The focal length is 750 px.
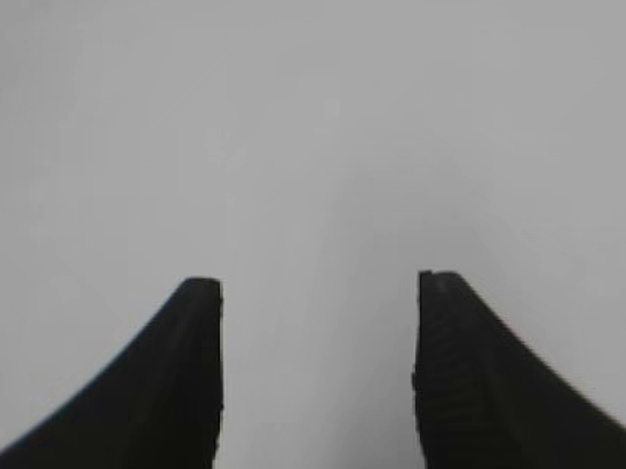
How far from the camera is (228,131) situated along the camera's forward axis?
442 mm

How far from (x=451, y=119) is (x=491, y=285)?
4.32 inches

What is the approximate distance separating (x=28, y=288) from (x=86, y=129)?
10.3cm

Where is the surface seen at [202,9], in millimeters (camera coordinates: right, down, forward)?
(-74, -149, 493)

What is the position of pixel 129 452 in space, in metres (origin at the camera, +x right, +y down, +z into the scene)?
(-0.017, 0.021, 0.075)

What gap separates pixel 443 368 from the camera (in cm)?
10.1

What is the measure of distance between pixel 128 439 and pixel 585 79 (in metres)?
0.439

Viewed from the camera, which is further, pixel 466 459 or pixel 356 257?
pixel 356 257

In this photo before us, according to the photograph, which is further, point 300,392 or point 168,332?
point 300,392

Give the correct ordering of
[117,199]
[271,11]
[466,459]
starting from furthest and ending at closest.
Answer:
[271,11]
[117,199]
[466,459]

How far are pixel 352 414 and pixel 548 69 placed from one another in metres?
0.248

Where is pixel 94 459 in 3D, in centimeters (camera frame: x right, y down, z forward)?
(-2.1, 2.1, 7.4)

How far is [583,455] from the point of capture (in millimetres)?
73

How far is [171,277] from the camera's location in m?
0.394

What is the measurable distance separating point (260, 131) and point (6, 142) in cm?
14.6

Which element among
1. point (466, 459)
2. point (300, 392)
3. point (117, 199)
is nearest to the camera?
point (466, 459)

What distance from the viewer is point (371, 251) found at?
1.312 feet

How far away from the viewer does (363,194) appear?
41.8 cm

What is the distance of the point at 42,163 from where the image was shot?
43.1 centimetres

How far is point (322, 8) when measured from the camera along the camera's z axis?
0.493 m

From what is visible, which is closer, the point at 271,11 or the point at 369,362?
the point at 369,362

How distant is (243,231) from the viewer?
407mm

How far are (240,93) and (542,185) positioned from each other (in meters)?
0.186
